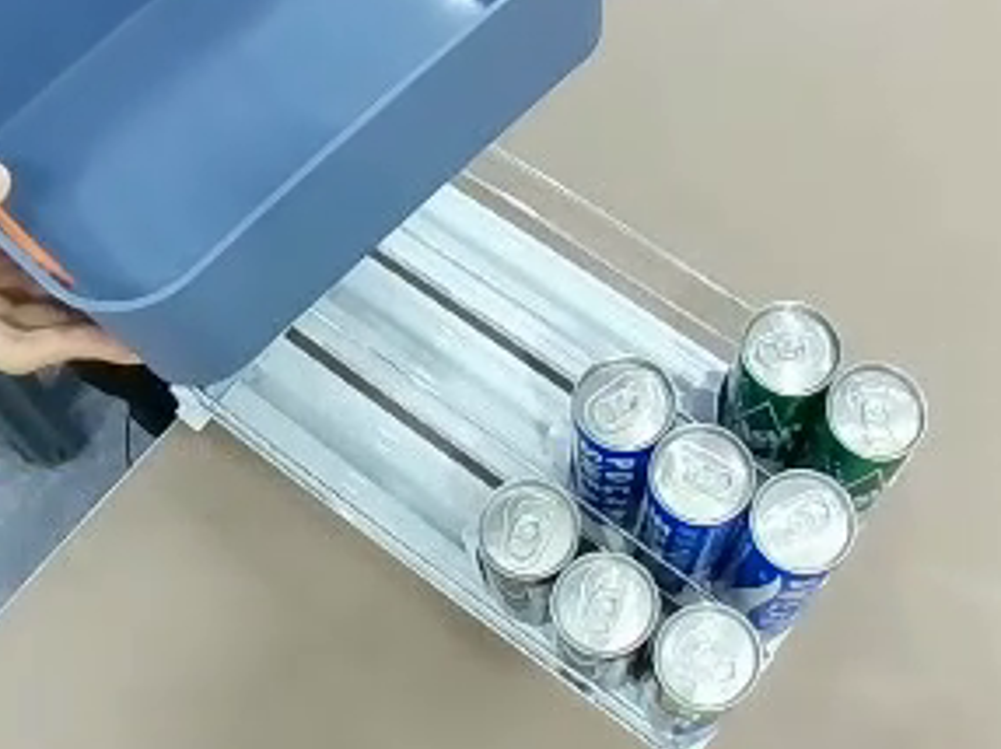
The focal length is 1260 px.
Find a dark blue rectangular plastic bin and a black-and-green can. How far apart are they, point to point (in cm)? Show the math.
Dark blue rectangular plastic bin: at (274, 19), depth ≈ 58.6 cm
Black-and-green can: at (789, 351), depth ≈ 60.0 cm
Difference in the image plane ≈ 30.0 cm
Depth difference = 60.0 - 58.6 = 1.4 cm
Distance = √(difference in the image plane² + depth difference²) = √(30.0² + 1.4²) = 30.0 cm
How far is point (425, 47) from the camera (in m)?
0.566
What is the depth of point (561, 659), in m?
0.684
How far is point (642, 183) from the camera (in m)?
0.805
